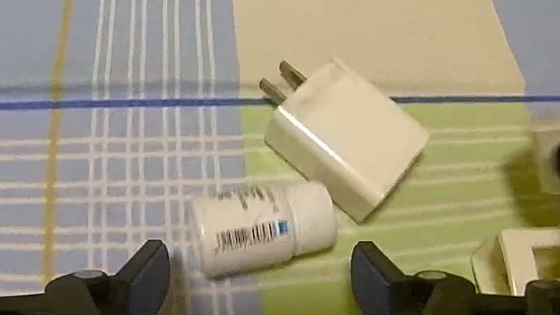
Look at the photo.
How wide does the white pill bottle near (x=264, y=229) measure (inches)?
1.1
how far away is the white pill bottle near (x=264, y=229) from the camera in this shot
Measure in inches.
6.5
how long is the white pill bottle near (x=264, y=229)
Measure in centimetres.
4.8
